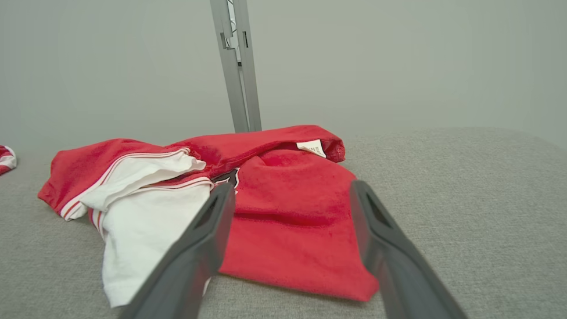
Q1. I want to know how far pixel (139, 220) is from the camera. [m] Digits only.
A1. 0.232

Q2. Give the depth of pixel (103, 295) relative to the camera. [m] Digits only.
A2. 0.219

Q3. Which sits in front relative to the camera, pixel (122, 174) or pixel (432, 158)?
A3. pixel (122, 174)

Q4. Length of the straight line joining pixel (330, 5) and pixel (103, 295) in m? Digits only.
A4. 0.653

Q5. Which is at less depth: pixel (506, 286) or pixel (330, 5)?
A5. pixel (506, 286)

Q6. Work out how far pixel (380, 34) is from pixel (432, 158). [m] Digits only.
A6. 0.400

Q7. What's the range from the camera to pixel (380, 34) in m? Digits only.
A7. 0.652

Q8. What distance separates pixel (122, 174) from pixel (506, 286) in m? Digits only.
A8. 0.358

